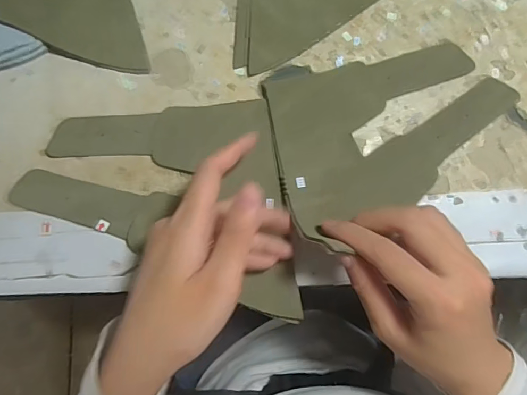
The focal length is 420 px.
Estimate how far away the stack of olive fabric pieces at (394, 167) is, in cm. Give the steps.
Edge pixels: (273, 147), (518, 98)
Actual span ≈ 17.6 cm
Apparent span = √((518 − 273)² + (147 − 98)²) = 250 px
Depth = focal length × actual span / apparent span = 420 × 17.6 / 250 = 29.6 cm
